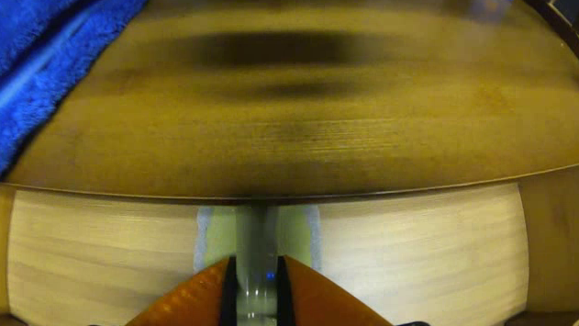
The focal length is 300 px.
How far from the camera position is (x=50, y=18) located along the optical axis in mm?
92

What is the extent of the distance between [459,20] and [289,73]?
0.418ft

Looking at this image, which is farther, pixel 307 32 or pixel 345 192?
pixel 307 32

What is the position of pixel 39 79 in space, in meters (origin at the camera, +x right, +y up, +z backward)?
(-0.117, 0.043, -0.100)

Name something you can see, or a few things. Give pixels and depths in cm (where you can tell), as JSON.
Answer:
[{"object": "pale wooden drawer", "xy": [105, 256]}, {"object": "slim clear glass-like bottle", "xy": [256, 256]}, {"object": "folded blue towel", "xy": [22, 45], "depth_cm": 8.4}, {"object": "bare brown wooden countertop", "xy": [306, 100], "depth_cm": 12.1}]

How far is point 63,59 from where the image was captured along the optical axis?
0.109 meters

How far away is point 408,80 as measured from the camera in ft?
0.418

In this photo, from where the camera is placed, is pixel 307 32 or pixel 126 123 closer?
pixel 126 123

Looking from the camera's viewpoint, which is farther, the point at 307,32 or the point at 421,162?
the point at 307,32

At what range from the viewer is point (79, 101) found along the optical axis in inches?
4.66

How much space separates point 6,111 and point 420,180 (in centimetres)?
17.9

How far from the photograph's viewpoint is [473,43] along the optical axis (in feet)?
0.465

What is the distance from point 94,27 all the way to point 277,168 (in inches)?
5.15

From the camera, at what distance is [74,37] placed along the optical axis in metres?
0.112

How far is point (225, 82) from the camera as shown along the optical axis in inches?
4.88

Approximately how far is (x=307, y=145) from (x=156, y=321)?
9.0 centimetres

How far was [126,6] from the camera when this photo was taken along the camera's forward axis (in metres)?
0.134

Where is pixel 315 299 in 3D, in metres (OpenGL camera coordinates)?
(0.010, -0.056, -0.097)
